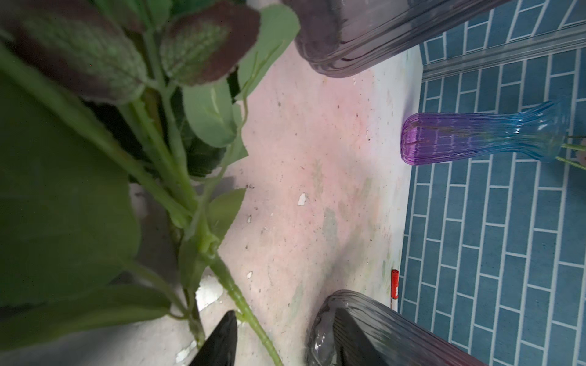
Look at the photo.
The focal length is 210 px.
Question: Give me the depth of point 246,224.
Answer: 13.4 cm

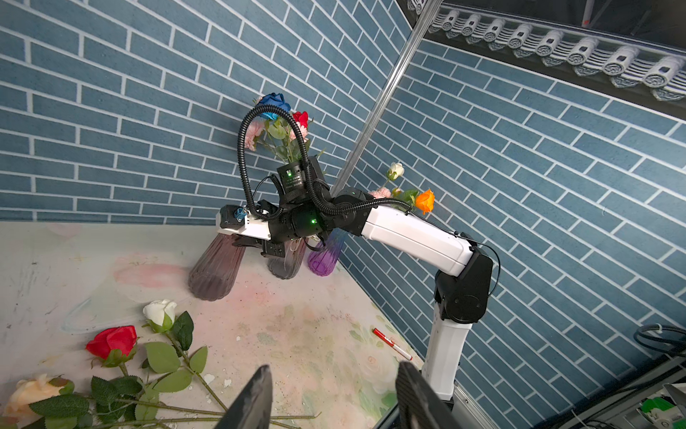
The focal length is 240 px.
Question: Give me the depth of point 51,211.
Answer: 55.2 cm

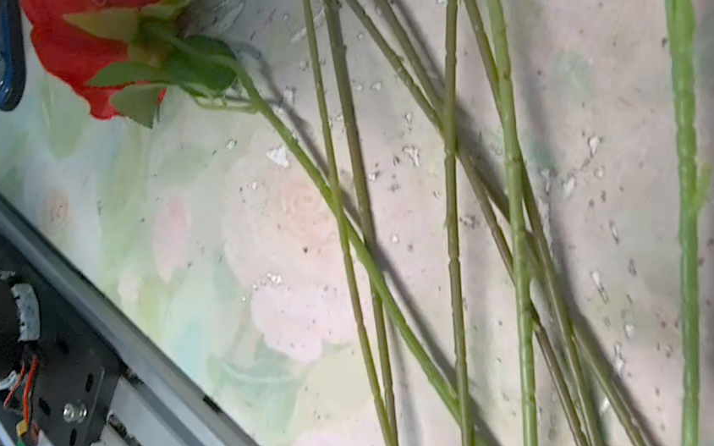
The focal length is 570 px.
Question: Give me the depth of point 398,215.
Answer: 24.1 cm

